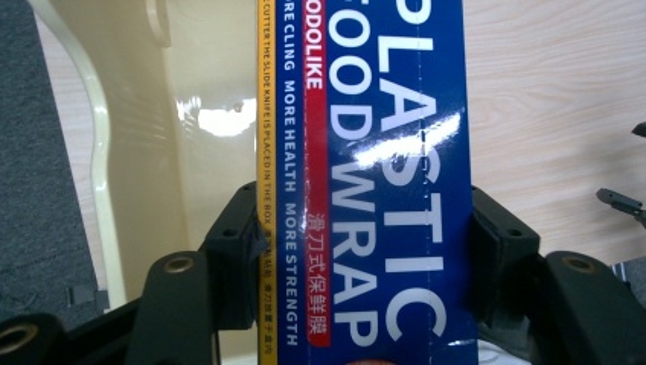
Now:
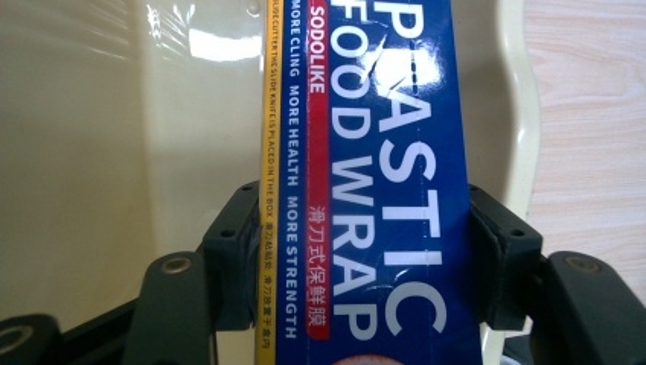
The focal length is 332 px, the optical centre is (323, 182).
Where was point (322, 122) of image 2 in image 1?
moved
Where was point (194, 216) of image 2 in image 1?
hidden
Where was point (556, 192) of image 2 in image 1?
hidden
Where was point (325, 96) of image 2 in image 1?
moved
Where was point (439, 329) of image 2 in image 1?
moved
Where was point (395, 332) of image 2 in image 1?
moved
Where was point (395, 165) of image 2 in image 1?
moved
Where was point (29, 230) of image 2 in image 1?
[142, 229]
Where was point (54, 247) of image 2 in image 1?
[149, 240]
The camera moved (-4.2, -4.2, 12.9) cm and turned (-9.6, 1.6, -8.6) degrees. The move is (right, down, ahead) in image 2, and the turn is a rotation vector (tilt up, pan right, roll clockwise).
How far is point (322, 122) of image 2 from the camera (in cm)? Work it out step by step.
In image 1: it moved, so can't triangulate
Depth ≈ 8.6 cm
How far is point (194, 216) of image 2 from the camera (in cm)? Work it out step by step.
In image 1: hidden, so can't triangulate
Depth ≈ 23.1 cm
